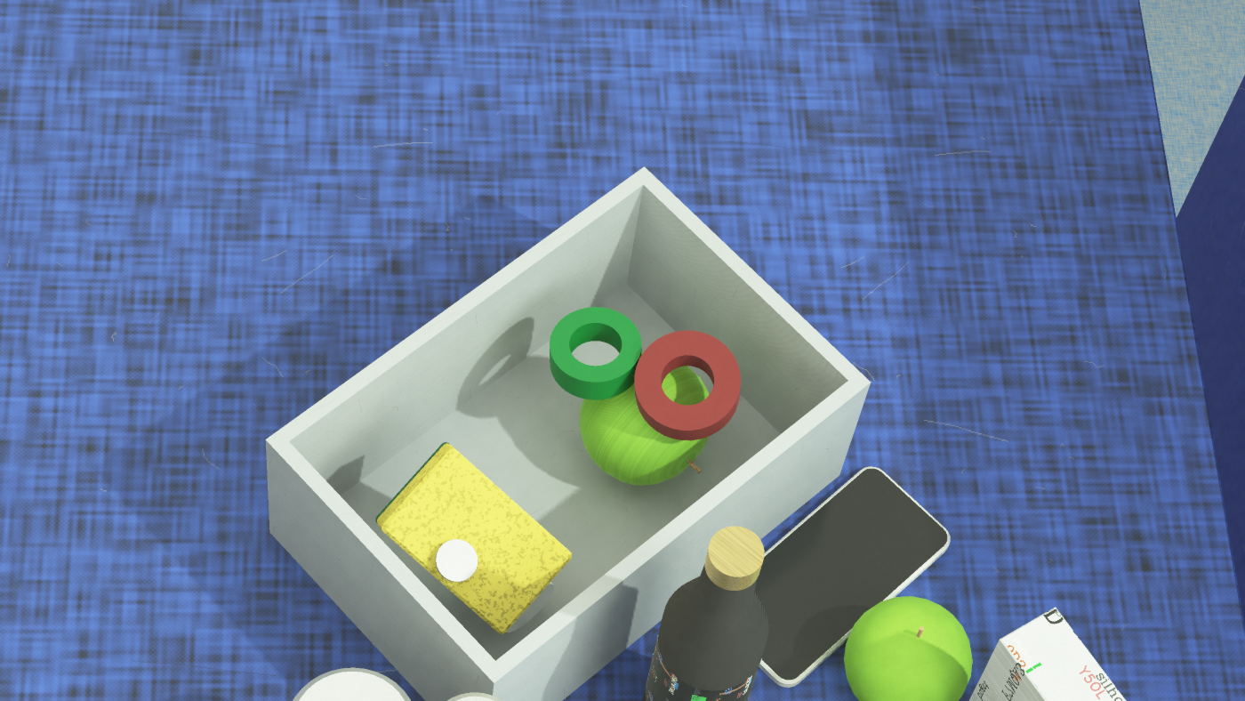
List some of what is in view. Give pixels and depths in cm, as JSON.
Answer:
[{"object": "coin", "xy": [456, 560], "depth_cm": 162.1}]

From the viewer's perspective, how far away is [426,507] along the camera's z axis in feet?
5.318

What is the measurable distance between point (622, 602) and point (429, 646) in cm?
11.5

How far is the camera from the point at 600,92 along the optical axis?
1903 mm

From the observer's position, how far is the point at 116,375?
176.0cm

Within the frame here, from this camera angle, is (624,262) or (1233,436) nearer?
(624,262)

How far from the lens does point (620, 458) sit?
1.697 metres

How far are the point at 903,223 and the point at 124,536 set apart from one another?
0.558 meters

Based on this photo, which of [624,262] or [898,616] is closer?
[898,616]

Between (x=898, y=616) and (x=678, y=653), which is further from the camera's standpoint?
(x=898, y=616)

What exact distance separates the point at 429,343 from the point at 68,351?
0.259m

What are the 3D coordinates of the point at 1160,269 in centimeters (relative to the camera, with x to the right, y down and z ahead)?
(36.1, -5.5, 187.2)

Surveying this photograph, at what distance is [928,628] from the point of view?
1644 millimetres

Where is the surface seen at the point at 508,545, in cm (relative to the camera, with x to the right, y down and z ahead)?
(-6.7, 11.4, 163.2)

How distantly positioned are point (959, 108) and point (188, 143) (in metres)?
0.526

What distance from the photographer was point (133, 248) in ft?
5.932

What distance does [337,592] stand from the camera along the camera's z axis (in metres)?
1.678

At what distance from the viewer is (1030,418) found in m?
1.804
